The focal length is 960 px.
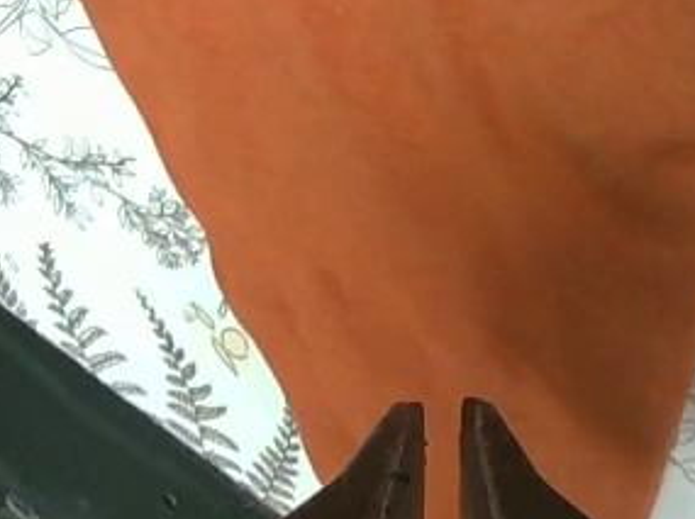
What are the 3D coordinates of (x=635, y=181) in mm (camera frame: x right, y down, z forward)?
(43, -12, 140)

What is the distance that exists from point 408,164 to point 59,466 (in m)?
0.159

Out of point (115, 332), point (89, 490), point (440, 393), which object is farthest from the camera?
point (89, 490)

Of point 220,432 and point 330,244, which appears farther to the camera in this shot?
point 220,432

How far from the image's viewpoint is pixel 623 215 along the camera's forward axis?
0.469ft

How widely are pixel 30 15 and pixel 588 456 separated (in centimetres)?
14.7

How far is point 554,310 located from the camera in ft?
0.512

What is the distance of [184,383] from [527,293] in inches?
4.09

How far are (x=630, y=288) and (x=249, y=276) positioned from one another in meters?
0.082

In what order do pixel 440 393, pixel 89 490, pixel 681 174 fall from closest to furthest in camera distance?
pixel 681 174
pixel 440 393
pixel 89 490

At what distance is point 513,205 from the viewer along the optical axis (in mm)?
155

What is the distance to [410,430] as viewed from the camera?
13.2cm

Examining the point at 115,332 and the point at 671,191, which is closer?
the point at 671,191

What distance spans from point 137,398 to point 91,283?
0.031 meters

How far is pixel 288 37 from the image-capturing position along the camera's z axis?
0.172m

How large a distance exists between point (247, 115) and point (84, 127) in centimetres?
5.0

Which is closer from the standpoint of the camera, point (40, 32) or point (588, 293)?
point (588, 293)

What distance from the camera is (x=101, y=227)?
8.90 inches

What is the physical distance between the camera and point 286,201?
18.6cm

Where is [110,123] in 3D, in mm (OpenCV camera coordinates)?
(-50, -29, 211)

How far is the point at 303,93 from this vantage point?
17.5cm

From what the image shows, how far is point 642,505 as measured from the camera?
0.165m

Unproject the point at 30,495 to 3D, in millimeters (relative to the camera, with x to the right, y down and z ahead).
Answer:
(-92, 69, 288)
